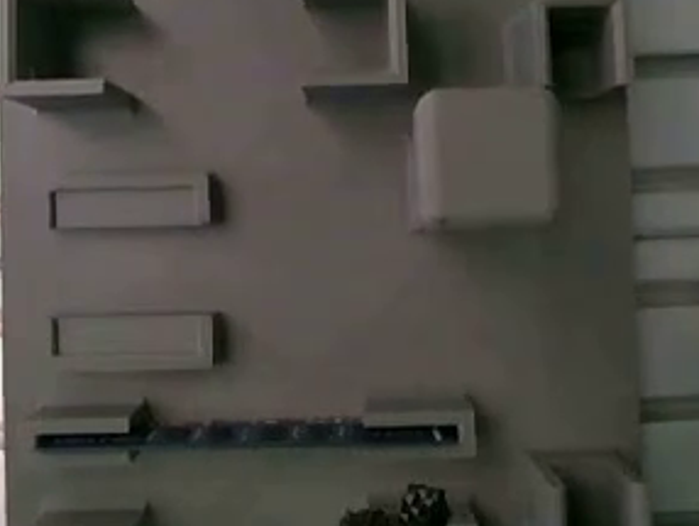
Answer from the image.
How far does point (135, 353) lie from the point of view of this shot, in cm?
About 32.3 centimeters from the camera.
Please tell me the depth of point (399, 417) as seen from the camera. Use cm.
Depth: 31.2 centimeters.
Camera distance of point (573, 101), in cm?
The camera is 33.2 centimeters from point (573, 101).
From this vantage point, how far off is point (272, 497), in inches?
That's 13.3 inches.
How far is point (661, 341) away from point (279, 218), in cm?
The distance is about 13.9 centimeters.
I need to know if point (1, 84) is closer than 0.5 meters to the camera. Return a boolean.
true
